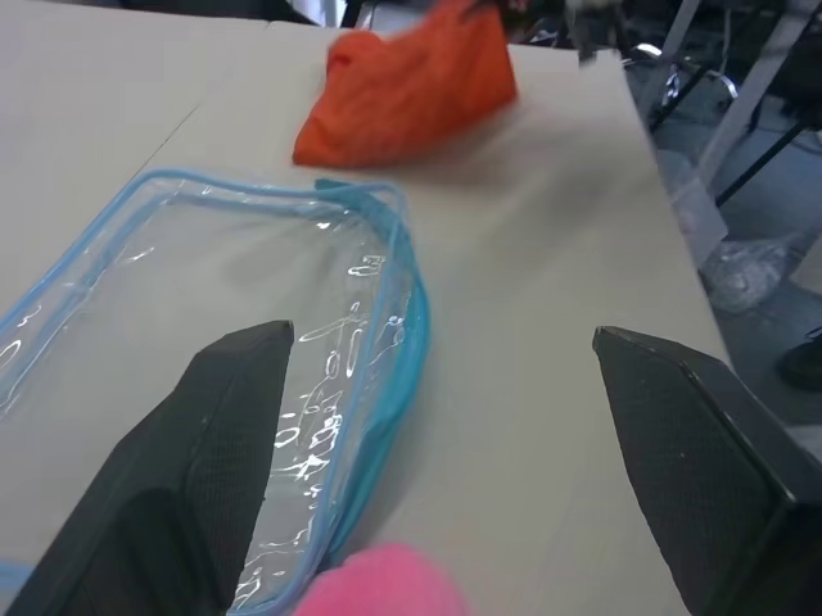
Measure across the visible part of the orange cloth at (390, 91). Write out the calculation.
True span: about 16.1 cm
Endpoints: (305, 121), (507, 51)
Span in the image = sqrt((507 - 305)^2 + (121 - 51)^2) = 214 px
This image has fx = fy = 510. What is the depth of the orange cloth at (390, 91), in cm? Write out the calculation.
Distance from the camera = focal length * true span / span in the image = 510 * 16.1 / 214 = 38.4 cm
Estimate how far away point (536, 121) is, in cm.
42.4
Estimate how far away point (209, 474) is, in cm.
6.3
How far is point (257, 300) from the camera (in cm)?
27.6
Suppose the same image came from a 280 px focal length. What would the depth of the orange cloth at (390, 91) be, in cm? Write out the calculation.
Distance from the camera = focal length * true span / span in the image = 280 * 16.1 / 214 = 21.1 cm
